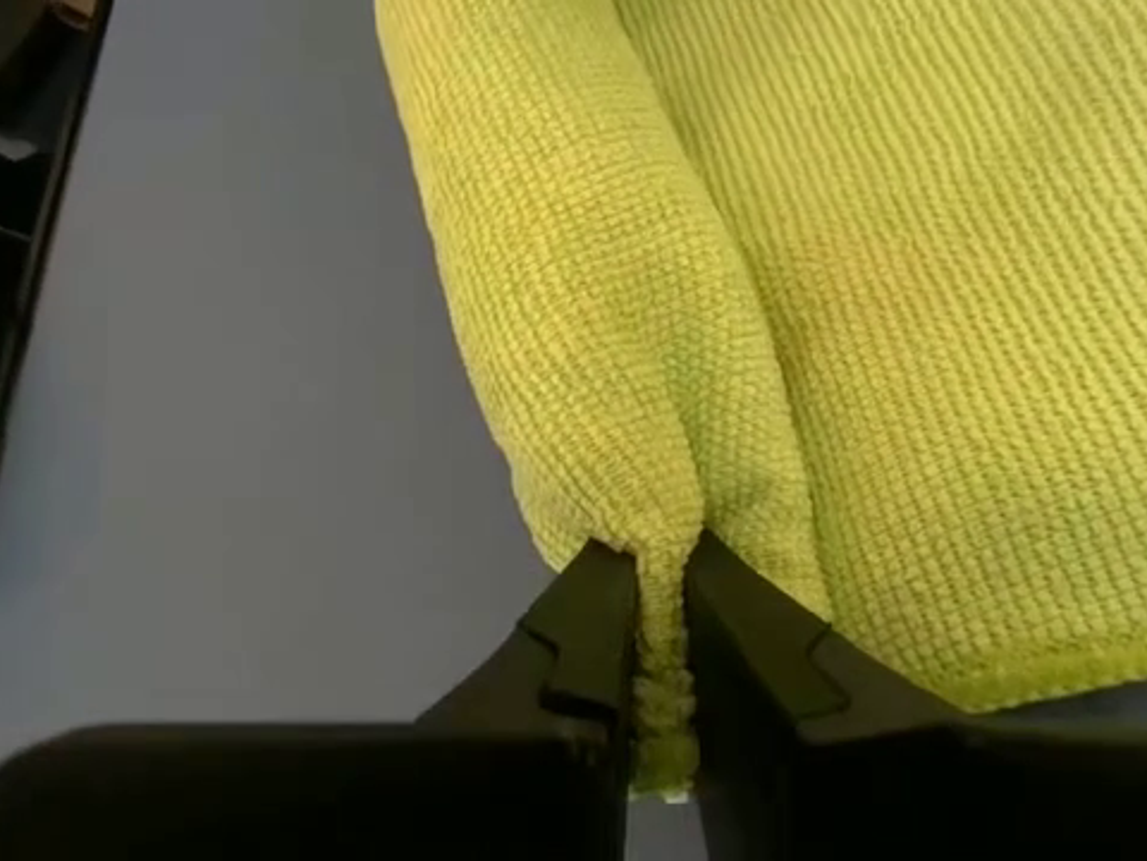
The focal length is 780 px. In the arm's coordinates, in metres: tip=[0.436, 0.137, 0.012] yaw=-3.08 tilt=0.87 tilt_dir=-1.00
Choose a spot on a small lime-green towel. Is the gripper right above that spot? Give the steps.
Small lime-green towel: pixel (887, 249)
Spot straight below the gripper: (663, 577)
Gap right in the picture ≈ 0.039 m
Gap up in the picture ≈ 0.043 m
Picture right, in the arm's axes = (cos(yaw), sin(yaw)) = (cos(-3.08), sin(-3.08)) = (-0.998, -0.062)
Picture up, in the arm's axes = (-sin(yaw), cos(yaw)) = (0.062, -0.998)
Move = gap right × picture right + gap up × picture up = 0.039 × (-0.998, -0.062) + 0.043 × (0.062, -0.998) = (-0.036, -0.045) m
Target = tip + move = (0.436, 0.137) + (-0.036, -0.045) = (0.400, 0.092) m
Distance to move = √((-0.036)² + (-0.045)²) = 0.058 m
Lined up (within 0.02 m)? 0.058 ≥ 0.02, so no
